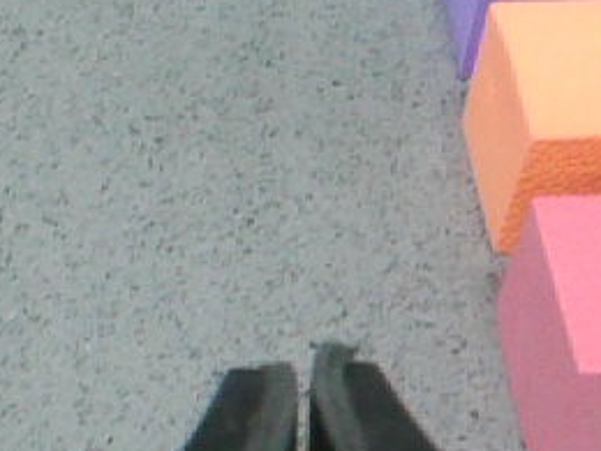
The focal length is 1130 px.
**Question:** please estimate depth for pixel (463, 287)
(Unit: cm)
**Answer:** 37.5 centimetres

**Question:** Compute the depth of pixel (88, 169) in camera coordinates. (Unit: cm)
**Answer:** 39.9 centimetres

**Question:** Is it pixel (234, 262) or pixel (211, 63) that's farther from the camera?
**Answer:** Pixel (211, 63)

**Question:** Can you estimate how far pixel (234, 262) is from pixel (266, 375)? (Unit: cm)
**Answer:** 26.1 centimetres

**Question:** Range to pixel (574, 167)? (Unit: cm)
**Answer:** 35.0 centimetres

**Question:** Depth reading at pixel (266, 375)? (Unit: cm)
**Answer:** 11.7 centimetres

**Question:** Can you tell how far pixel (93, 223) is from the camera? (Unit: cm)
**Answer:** 38.4 centimetres

